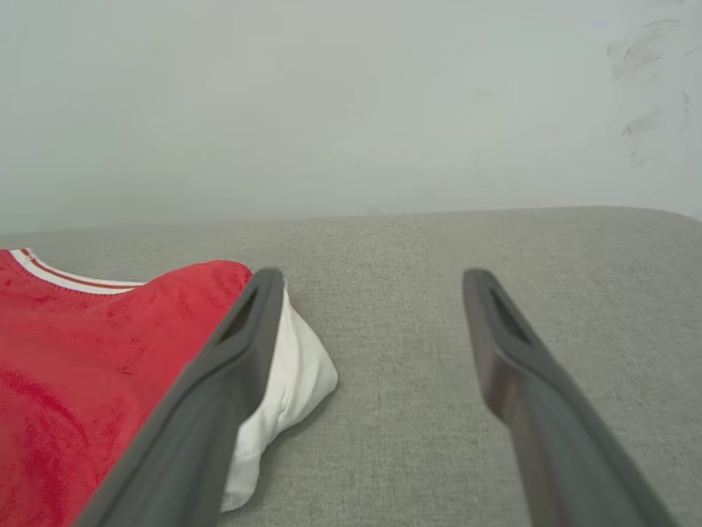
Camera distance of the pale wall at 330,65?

543 millimetres.

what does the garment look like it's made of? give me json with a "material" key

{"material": "fabric"}

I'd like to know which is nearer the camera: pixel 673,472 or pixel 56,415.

Pixel 673,472.

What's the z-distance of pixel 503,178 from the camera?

613 millimetres.

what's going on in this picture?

a gripper's two dark fingers are held above a grey surface with a red and white garment on the left and a pale, slightly smudged wall behind.

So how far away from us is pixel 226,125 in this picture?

586 millimetres.

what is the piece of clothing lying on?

it's lying on a flat grey surface.

